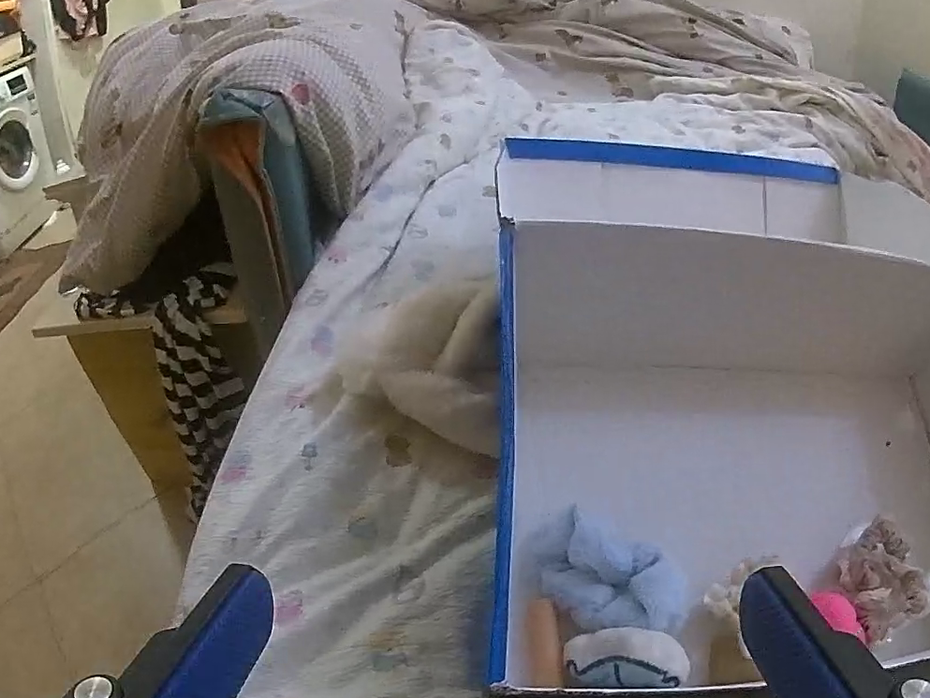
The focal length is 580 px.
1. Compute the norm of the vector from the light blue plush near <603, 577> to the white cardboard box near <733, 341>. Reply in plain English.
About 18.7 centimetres.
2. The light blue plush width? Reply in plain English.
5.2 centimetres or so.
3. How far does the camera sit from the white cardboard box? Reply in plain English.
About 36.7 centimetres.
